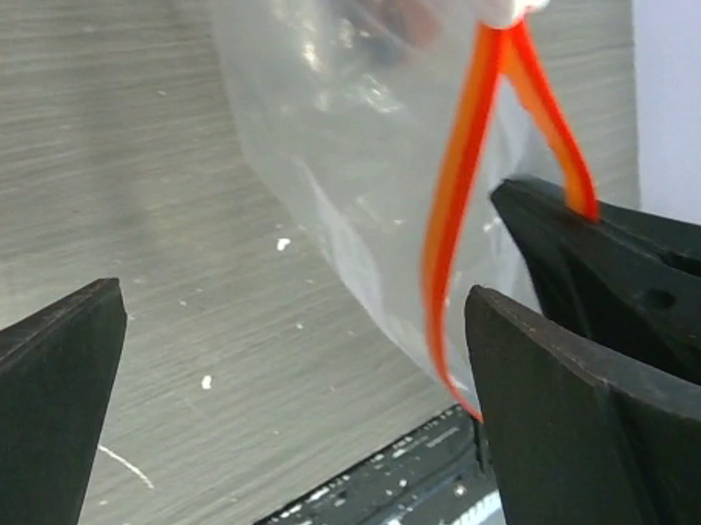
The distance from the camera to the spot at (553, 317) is 22.6 centimeters.
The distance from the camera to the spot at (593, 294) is 19.6 centimeters.
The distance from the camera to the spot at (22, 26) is 29.7 centimeters.
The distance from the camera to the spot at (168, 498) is 38.9 centimeters.
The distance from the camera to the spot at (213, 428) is 40.4 centimeters.
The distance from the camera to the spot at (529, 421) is 11.2 centimeters.
